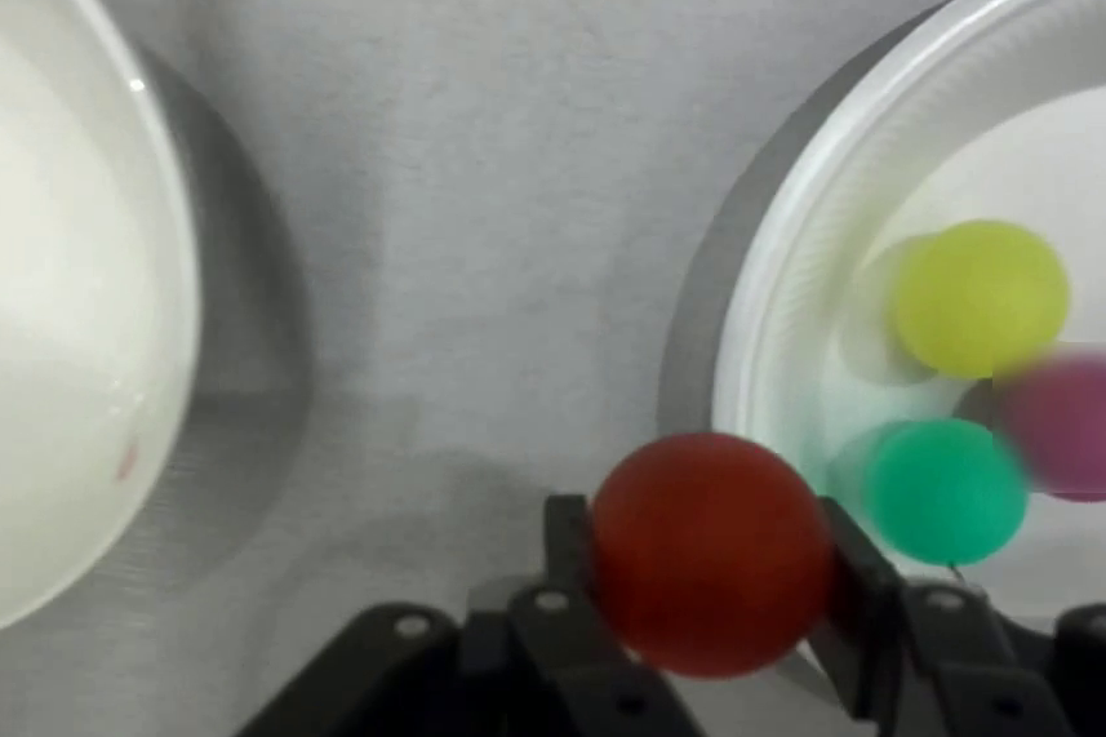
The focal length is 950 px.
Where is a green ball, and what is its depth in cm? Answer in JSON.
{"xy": [947, 493], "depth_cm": 24.4}
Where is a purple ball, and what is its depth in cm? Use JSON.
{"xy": [1091, 426], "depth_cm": 24.0}
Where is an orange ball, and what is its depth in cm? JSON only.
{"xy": [711, 575], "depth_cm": 14.2}
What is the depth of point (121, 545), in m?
0.285
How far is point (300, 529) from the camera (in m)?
0.285
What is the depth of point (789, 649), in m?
0.149
